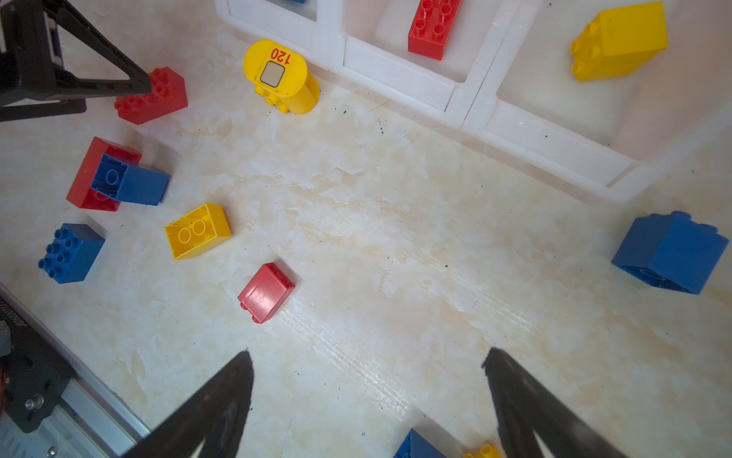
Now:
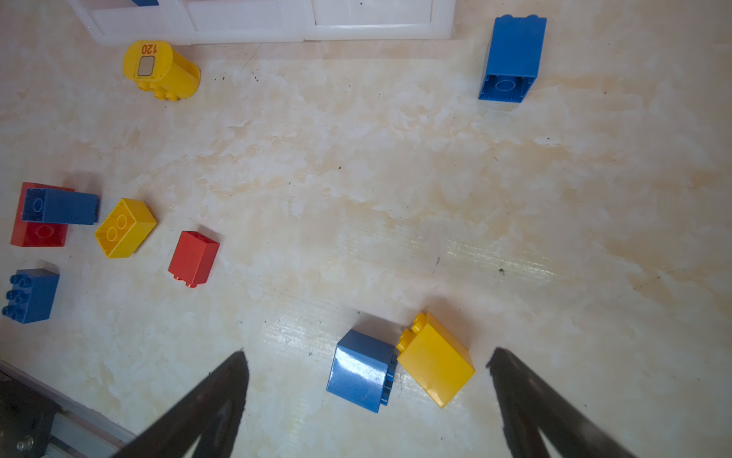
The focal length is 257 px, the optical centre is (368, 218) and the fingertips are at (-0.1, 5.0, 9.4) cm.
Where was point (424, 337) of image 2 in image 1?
out of view
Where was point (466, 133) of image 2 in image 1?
[587, 290]
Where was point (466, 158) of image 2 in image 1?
[580, 316]
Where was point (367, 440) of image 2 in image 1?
out of view
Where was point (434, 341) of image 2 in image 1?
out of view
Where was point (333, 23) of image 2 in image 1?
[504, 137]
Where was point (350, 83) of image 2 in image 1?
[484, 183]
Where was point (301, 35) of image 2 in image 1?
[460, 127]
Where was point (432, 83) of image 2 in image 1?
[570, 224]
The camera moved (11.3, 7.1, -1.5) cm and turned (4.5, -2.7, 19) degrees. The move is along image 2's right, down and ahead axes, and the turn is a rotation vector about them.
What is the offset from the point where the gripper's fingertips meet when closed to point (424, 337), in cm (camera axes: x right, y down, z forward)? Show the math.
Same point in image 1: out of view, so can't triangulate
Depth ≈ 16.7 cm
Right of the camera ≈ 3.6 cm
Down from the camera ≈ 7.3 cm
Offset = (right, down, depth) - fingertips = (3.6, 7.3, 16.7) - (-0.1, 5.0, 9.4) = (3.7, 2.3, 7.3) cm
If I closed now, would that point be between the fingertips? no
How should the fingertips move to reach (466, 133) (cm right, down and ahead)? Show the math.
Same point in image 1: (587, 290)
Lens distortion: small
Without the rotation = (587, 290) rotated by (-4.5, 2.7, -19) degrees = (628, 233)
Parallax in x = 628 - 466 = 162 px
Pixels from centre = 628 - 368 = 260 px
Depth = (focal length × move right - pixels from centre × move ahead) / parallax = (257 × 11.3 - 260 × (-1.5)) / 162 = (2904.1 - (-390)) / 162 = 3294.1 / 162 = 20.3 cm
Right of the camera ≈ 7.7 cm
Down from the camera ≈ -6.3 cm
Offset = (right, down, depth) - fingertips = (7.7, -6.3, 20.3) - (-0.1, 5.0, 9.4) = (7.8, -11.3, 10.9) cm
If I closed now, would that point be between the fingertips? no
